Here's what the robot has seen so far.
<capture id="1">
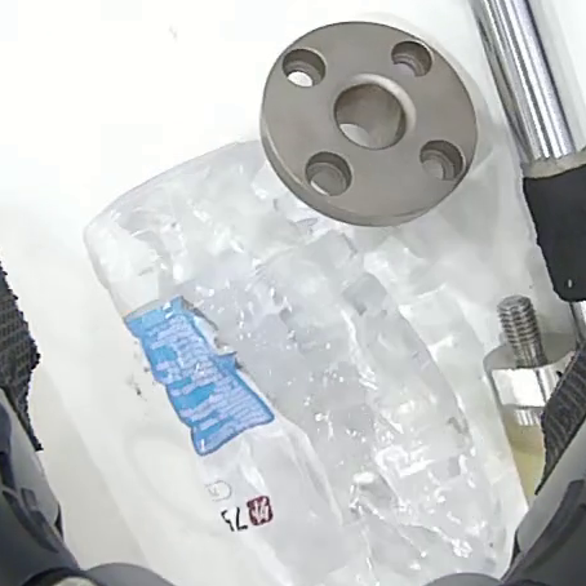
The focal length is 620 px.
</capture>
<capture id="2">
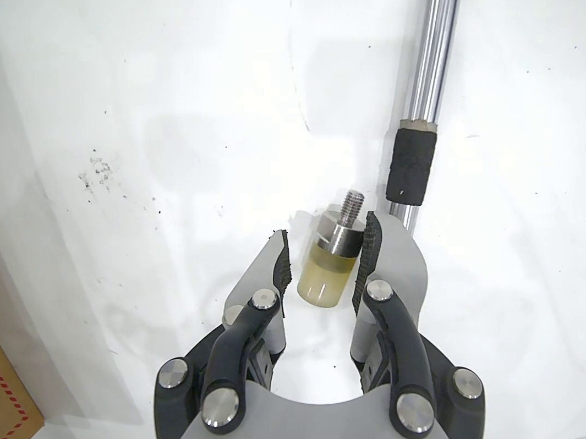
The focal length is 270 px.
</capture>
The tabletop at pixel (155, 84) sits 131 mm from the camera.
